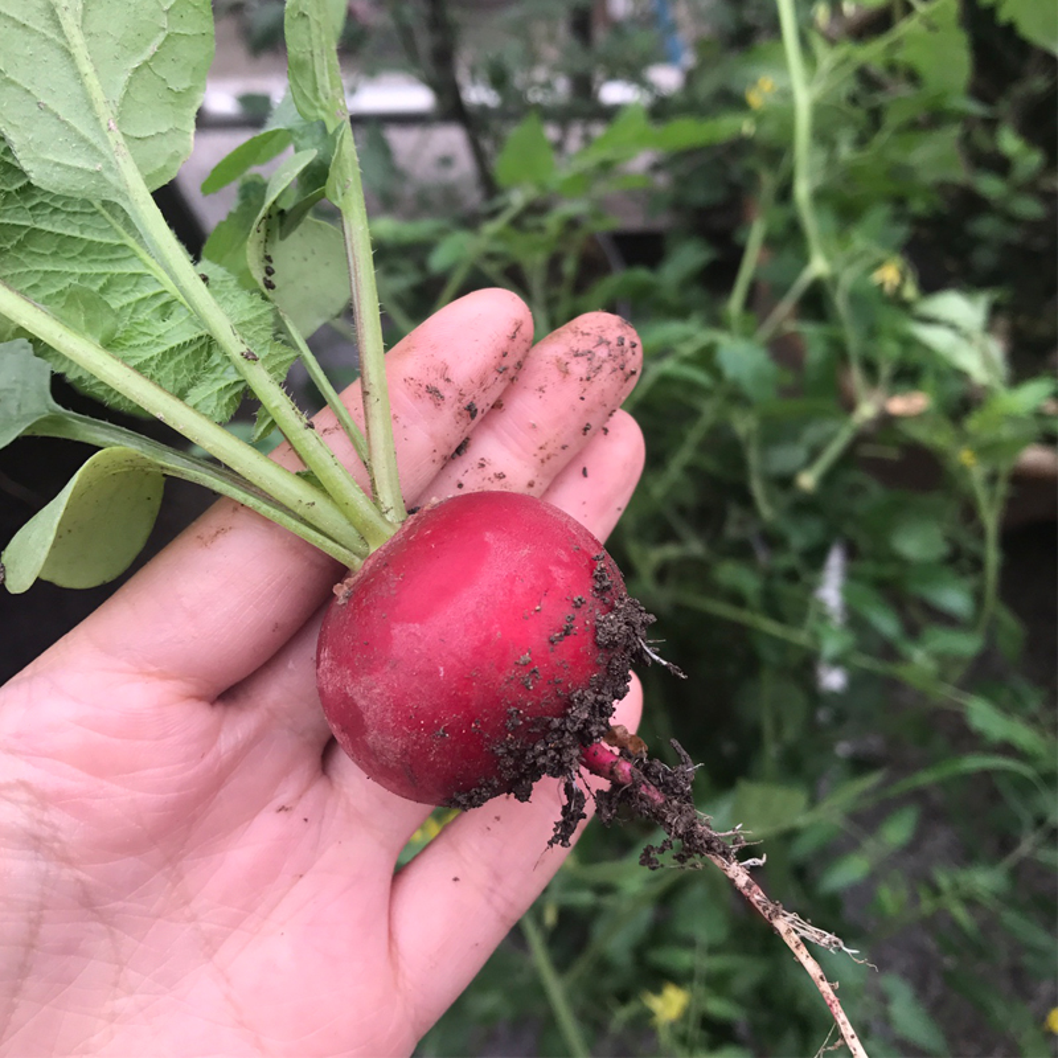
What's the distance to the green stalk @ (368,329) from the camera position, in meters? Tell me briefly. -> Approximately 0.172 metres.
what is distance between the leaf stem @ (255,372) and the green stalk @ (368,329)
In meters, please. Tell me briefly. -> Looks like 0.019 metres.
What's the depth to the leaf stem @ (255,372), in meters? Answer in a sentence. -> It's roughly 0.166 metres from the lens.
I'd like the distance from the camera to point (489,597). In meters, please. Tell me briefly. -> 0.154 metres from the camera.
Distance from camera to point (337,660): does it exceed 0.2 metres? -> Nope.
